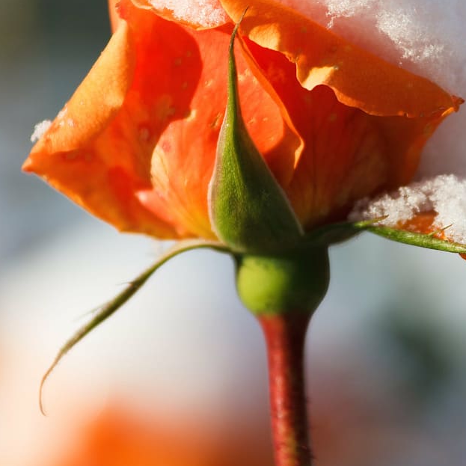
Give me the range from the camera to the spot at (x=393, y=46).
Measured from the camera, the spot at (x=393, y=46) is 0.166 metres away.
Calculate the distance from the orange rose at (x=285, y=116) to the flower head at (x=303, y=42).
Between the orange rose at (x=285, y=116) and the flower head at (x=303, y=42), the distance is 0.010 metres.
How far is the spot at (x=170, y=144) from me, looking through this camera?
From the lens, the spot at (x=170, y=144) is about 0.172 metres away.
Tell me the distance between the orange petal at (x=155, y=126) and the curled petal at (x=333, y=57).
The distance of the orange petal at (x=155, y=126) from the curled petal at (x=333, y=57) is about 0.024 metres.
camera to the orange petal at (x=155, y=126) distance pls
From the viewpoint of this photo, the orange petal at (x=155, y=126) is 0.172 metres away.
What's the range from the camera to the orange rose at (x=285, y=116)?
Relative to the camera, the orange rose at (x=285, y=116) sits at a depth of 0.165 metres.
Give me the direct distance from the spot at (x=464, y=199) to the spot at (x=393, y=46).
The 3D distance between the spot at (x=464, y=199) and the spot at (x=393, y=46) comes to 0.018 metres.
